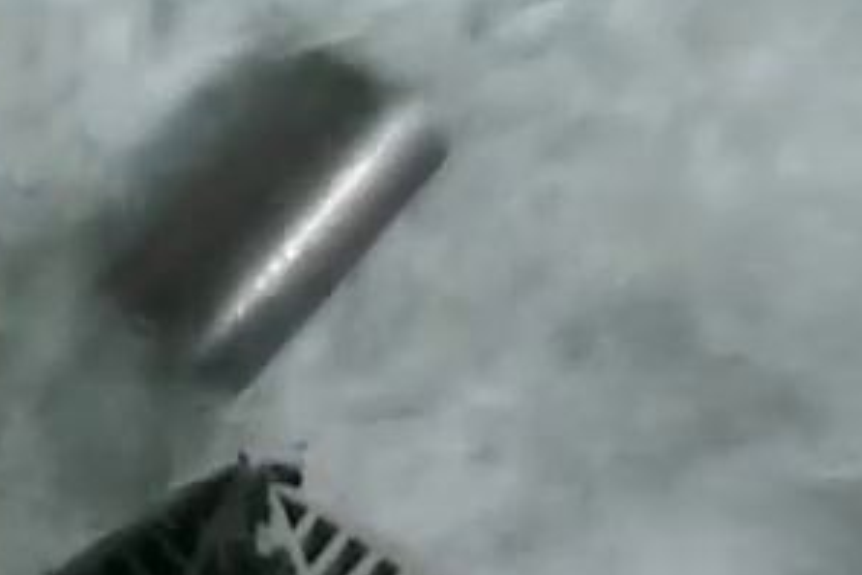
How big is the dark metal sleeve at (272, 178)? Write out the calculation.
Physical size ≈ 3.5 cm
Edge pixels: (140, 328), (373, 65)
Size in pixels = √((373 - 140)² + (328 - 65)²) = 351 px
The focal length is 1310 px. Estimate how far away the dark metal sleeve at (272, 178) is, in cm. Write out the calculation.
Depth = focal length · physical size / size in pixels = 1310 · 3.5 / 351 = 13.1 cm
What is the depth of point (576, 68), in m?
0.14
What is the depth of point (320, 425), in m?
0.14
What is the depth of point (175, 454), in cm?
14.2
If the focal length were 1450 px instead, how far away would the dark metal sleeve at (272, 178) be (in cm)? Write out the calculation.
Depth = focal length · physical size / size in pixels = 1450 · 3.5 / 351 = 14.5 cm
